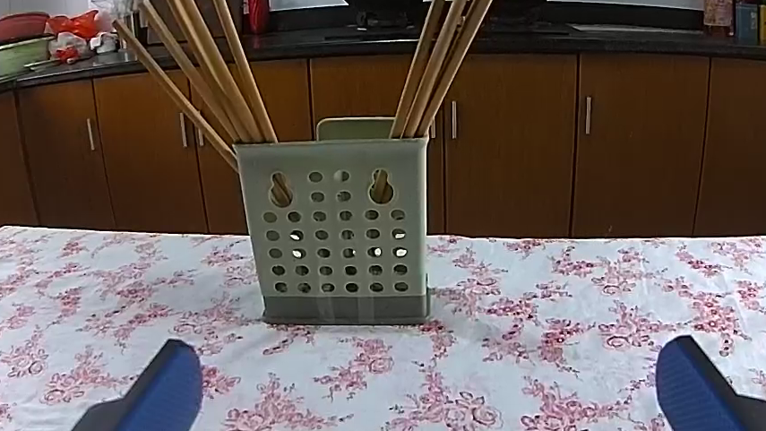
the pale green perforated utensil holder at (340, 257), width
approximately 127 mm

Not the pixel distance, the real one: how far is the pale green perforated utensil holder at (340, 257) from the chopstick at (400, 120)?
approximately 109 mm

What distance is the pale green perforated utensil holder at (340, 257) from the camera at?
approximately 388 mm

